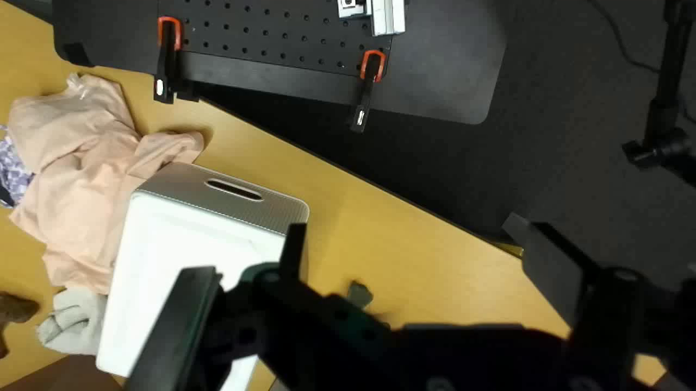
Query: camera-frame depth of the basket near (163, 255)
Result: Approx. 63.4 cm
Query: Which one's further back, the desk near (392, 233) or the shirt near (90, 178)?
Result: The desk
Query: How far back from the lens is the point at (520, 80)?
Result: Approx. 141.2 cm
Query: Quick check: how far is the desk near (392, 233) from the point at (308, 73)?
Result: Approx. 37.3 cm
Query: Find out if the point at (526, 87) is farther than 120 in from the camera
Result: Nope
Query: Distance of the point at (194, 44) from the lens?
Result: Approx. 52.8 cm
